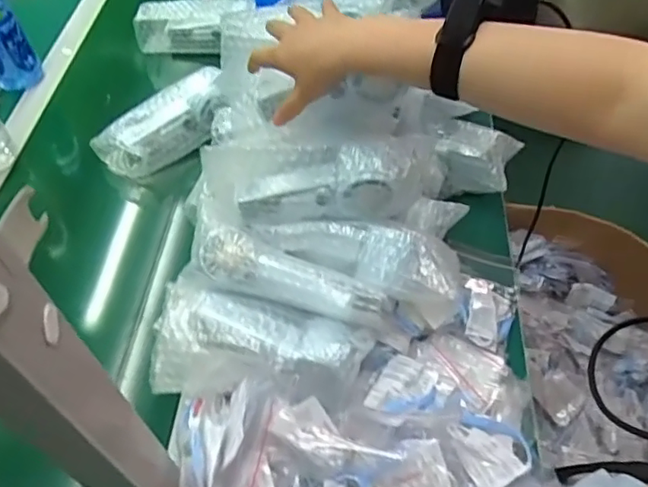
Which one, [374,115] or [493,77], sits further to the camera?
[374,115]

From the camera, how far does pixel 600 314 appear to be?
1.157m

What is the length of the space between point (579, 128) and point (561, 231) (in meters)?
0.819

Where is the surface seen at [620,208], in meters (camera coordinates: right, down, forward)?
(0.545, -0.065, 1.081)

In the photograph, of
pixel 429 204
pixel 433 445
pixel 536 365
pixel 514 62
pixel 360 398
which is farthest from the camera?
pixel 536 365

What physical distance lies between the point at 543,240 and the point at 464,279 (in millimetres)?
572

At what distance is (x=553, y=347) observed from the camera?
3.550 ft

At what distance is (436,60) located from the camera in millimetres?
420

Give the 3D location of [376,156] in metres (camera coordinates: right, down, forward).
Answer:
(0.046, -0.077, 0.519)

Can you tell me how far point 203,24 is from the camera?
0.880 meters

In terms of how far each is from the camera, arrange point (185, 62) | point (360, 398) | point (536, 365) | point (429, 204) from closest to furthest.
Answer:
point (360, 398) → point (429, 204) → point (185, 62) → point (536, 365)

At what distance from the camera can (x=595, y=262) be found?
1.155m

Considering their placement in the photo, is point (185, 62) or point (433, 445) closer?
point (433, 445)

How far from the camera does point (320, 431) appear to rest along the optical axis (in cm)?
49.2

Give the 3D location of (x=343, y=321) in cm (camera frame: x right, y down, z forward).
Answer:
(1.8, 7.1, 53.7)

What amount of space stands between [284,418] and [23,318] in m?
0.287

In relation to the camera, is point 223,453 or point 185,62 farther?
point 185,62

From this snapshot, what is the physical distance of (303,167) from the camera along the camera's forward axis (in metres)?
0.528

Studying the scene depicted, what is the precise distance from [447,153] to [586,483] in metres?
0.379

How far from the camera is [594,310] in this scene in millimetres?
1158

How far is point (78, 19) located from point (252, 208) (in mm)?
591

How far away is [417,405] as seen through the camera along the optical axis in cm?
51.5
